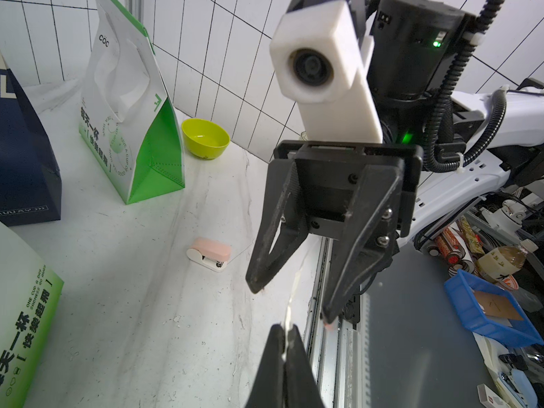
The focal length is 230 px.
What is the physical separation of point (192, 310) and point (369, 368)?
0.308 m

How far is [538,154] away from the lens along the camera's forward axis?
0.316 meters

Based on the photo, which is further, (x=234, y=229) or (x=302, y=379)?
(x=234, y=229)

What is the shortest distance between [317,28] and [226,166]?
51.1 cm

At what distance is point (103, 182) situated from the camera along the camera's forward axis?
41.2cm

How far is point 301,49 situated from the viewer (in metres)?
0.106

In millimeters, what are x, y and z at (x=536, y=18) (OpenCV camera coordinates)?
(501, -331, 418)

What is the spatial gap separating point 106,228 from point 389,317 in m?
0.552

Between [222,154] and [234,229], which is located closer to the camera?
[234,229]

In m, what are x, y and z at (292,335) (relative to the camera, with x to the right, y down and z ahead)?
(0.008, 0.046, 0.085)

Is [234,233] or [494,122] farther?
[234,233]

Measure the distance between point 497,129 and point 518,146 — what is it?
5.42 inches

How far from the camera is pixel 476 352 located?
51.6cm

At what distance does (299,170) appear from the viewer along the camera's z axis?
16.6 cm

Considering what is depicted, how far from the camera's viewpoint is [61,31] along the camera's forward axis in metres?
0.522

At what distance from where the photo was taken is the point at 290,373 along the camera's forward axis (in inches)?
2.70

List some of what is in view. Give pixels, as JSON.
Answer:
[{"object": "held receipt", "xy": [290, 307]}]

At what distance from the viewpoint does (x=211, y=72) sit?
2.213 ft
